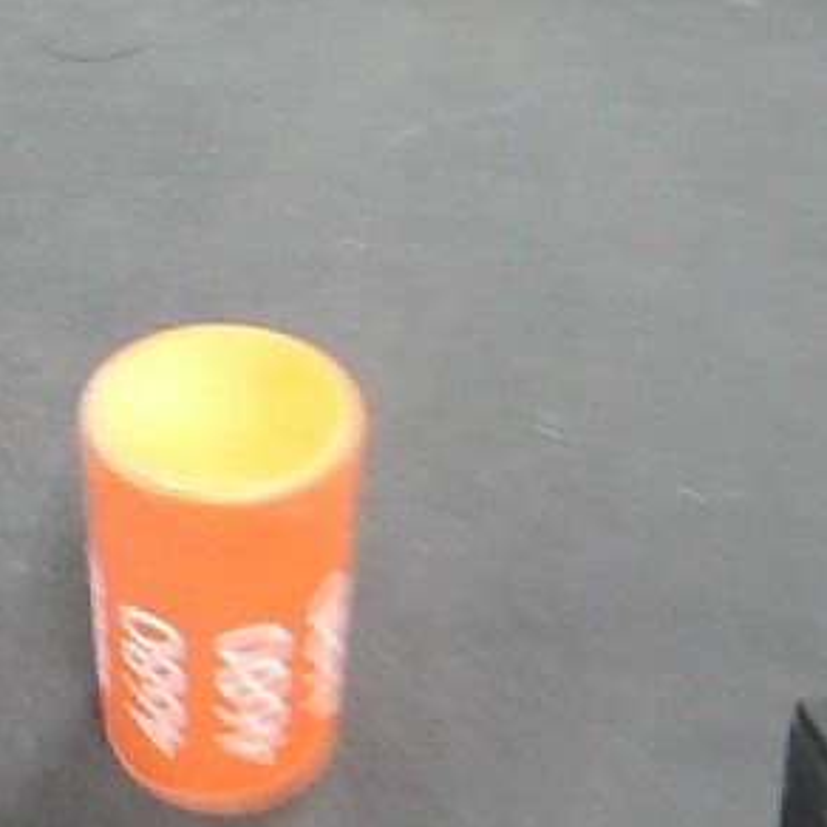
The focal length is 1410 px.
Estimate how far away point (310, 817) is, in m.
0.250
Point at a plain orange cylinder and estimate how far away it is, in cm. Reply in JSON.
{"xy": [222, 431], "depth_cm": 20.6}
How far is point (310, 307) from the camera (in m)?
0.367
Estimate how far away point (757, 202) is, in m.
0.421
